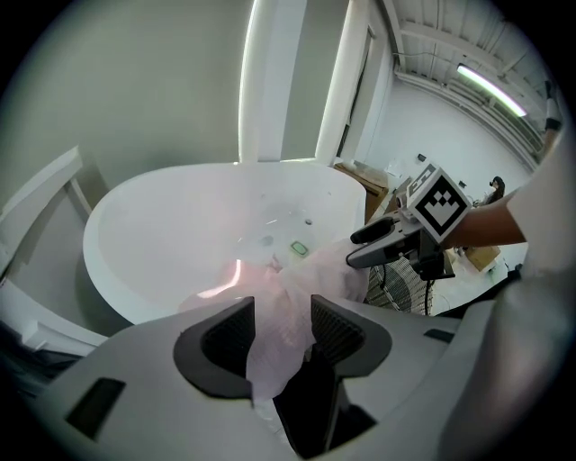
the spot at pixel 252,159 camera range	77.5 cm
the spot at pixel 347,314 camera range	6.2 cm
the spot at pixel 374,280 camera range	45.3 cm
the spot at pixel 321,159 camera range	142.2 cm
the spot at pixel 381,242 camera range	17.4 cm
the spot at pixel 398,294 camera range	58.9 cm
